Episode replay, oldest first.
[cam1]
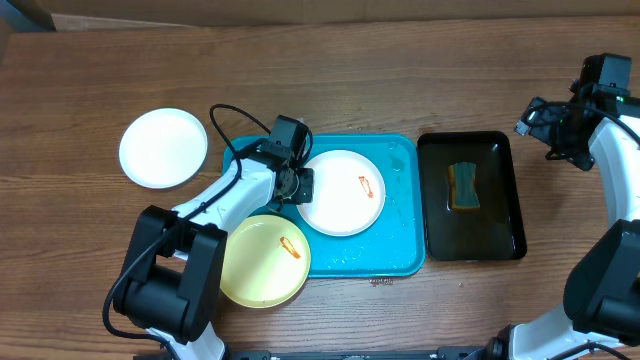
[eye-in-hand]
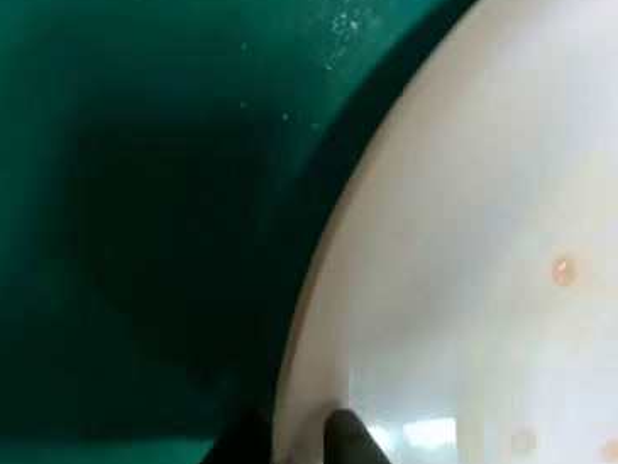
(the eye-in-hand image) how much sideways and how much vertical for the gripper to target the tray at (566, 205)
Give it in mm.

The move is 48 millimetres to the right and 35 millimetres up.

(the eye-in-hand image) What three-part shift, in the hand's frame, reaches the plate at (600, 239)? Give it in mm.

It needs 55 millimetres to the right, 29 millimetres up and 18 millimetres forward.

